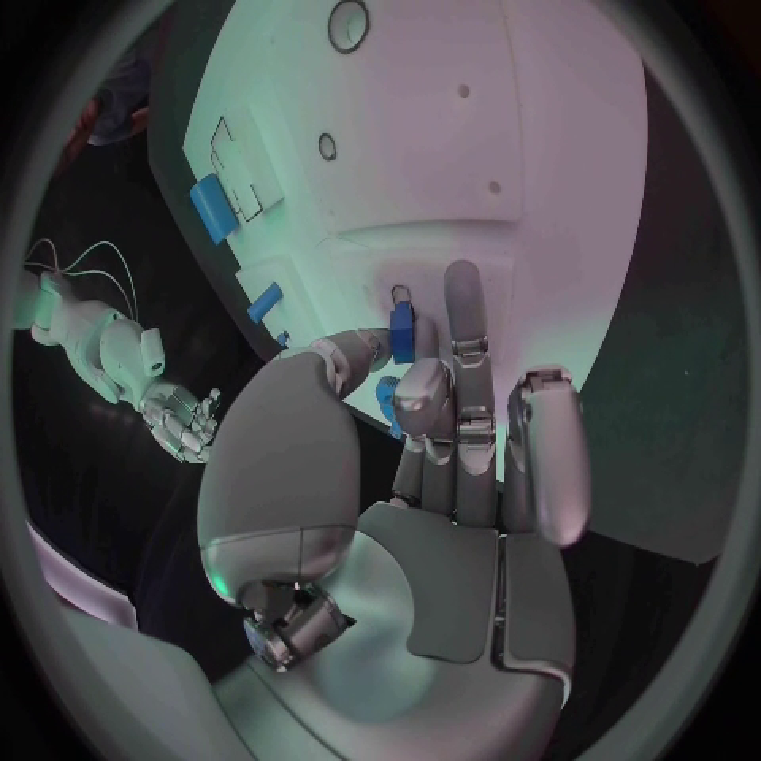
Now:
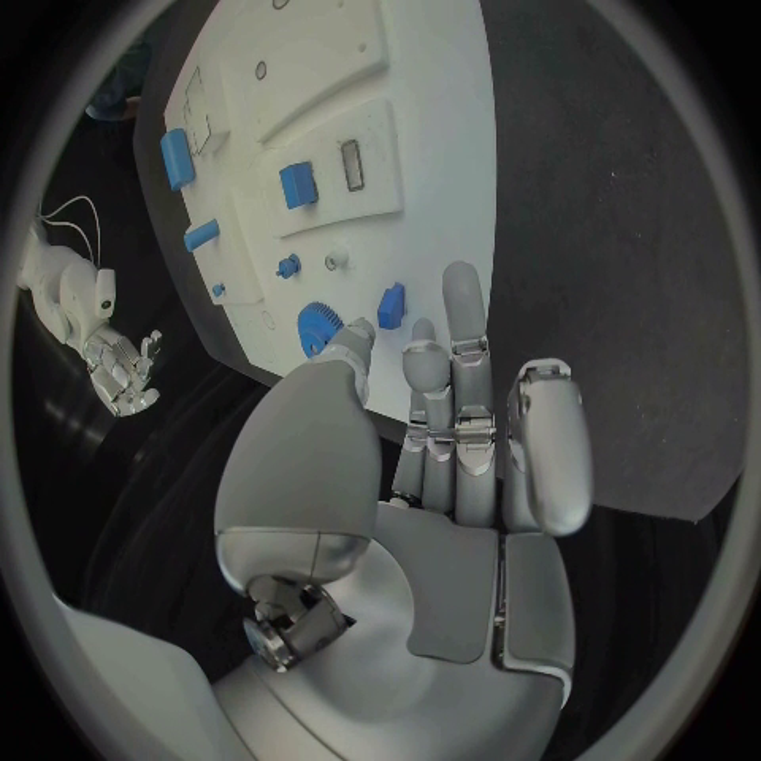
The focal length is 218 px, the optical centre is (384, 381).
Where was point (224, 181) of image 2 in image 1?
[282, 246]
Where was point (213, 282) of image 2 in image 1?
[273, 328]
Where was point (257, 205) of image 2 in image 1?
[331, 286]
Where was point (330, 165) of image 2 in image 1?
[434, 298]
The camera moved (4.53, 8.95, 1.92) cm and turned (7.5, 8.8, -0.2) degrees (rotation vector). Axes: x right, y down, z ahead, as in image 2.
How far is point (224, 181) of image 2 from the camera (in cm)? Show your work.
In image 1: (282, 246)
Lens distortion: too large to triangulate
Depth by eye ≈ 15.5 cm
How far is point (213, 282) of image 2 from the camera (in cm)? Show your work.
In image 1: (273, 328)
Lens distortion: too large to triangulate
Depth by eye ≈ 24.7 cm
